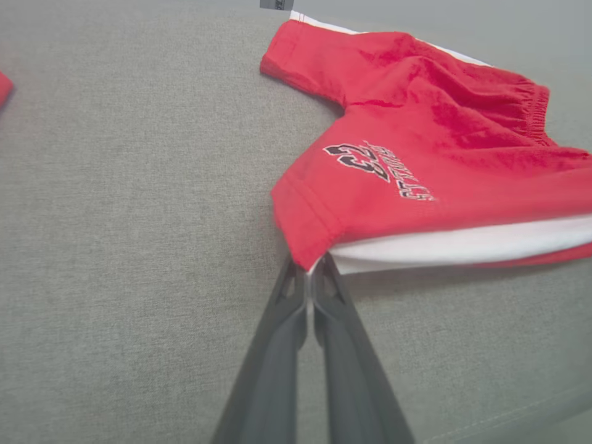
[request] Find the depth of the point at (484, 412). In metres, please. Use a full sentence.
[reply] The point at (484, 412) has a depth from the camera of 0.175 metres.
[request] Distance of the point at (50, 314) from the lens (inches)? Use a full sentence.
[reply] The distance from the camera to the point at (50, 314) is 6.5 inches.
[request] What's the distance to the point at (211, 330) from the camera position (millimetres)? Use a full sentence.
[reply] From where the picture was taken, the point at (211, 330) is about 175 millimetres away.
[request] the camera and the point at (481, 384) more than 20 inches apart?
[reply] No.
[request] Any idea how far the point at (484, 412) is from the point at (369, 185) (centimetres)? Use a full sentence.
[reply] The distance from the point at (484, 412) to the point at (369, 185) is 16.4 centimetres.
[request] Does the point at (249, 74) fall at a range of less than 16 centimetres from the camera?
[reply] No.
